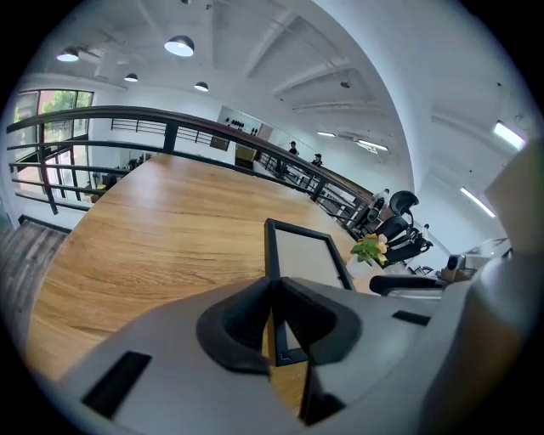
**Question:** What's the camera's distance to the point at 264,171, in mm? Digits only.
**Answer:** 4816

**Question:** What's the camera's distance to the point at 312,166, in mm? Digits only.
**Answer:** 1008

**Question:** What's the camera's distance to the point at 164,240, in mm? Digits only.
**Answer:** 189

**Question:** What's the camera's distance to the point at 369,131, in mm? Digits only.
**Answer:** 3230

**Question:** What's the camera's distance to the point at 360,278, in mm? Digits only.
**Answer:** 348

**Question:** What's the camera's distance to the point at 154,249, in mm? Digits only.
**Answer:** 164

